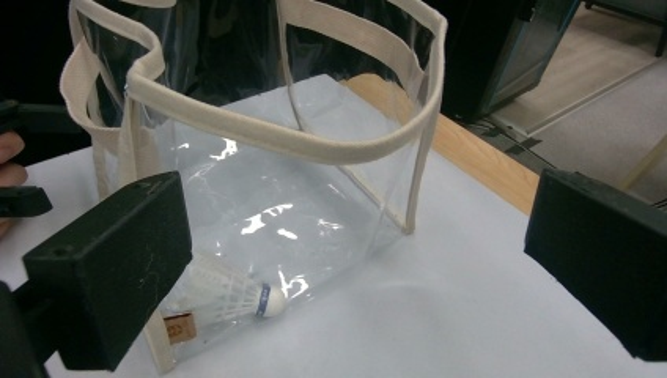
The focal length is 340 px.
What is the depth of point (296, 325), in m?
0.28
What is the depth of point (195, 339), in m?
0.27
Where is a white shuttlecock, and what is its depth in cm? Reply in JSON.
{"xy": [221, 295], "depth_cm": 29.2}
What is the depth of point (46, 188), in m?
0.36
